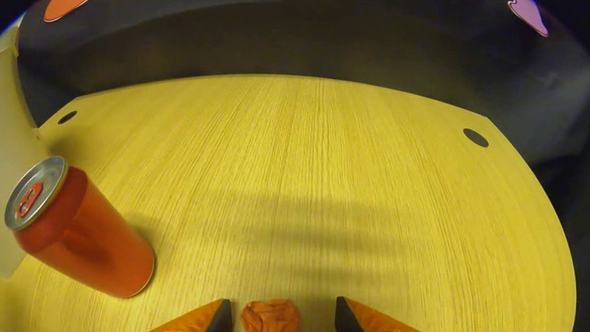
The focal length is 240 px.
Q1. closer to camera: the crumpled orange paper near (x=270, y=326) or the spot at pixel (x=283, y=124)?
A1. the crumpled orange paper near (x=270, y=326)

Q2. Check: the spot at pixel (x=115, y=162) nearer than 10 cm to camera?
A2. no

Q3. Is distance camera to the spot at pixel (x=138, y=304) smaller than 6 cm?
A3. no

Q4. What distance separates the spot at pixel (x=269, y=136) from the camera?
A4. 28.6 cm

